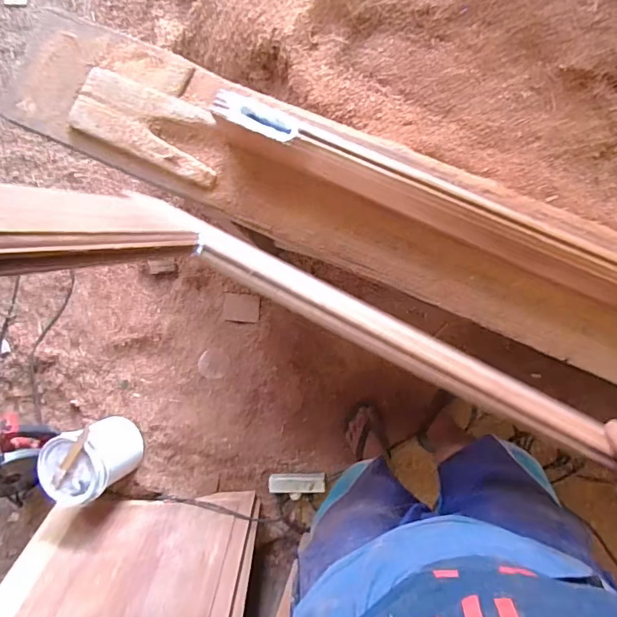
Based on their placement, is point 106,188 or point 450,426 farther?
point 106,188

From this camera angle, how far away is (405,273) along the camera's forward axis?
26.96 inches

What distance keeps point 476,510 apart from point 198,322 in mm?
904

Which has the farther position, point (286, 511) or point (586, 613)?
point (286, 511)

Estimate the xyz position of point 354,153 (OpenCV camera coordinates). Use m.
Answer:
(0.060, -0.202, 0.613)

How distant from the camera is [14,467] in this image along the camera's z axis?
1.34 metres

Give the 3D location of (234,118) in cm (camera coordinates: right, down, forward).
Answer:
(-10.0, -25.6, 63.3)

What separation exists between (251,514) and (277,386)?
1.151ft

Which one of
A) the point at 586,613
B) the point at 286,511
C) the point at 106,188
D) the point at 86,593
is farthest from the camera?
the point at 106,188

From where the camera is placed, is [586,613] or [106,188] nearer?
[586,613]

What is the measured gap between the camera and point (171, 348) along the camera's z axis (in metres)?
1.38

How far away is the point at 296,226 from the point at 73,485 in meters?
0.96

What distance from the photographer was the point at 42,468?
123.0 cm

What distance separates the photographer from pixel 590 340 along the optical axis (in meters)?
0.64

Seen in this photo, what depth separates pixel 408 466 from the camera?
4.081 ft

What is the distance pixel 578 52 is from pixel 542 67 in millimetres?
49

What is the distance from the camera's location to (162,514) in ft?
4.30

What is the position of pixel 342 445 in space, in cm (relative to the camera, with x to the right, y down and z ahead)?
(9.7, 39.0, 134.5)

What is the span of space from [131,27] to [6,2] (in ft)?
1.50

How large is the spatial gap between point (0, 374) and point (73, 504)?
509 millimetres

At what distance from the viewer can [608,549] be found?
1260mm

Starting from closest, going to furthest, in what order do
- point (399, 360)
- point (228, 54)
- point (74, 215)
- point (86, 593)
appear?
1. point (74, 215)
2. point (399, 360)
3. point (228, 54)
4. point (86, 593)

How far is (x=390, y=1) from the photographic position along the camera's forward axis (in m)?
0.79
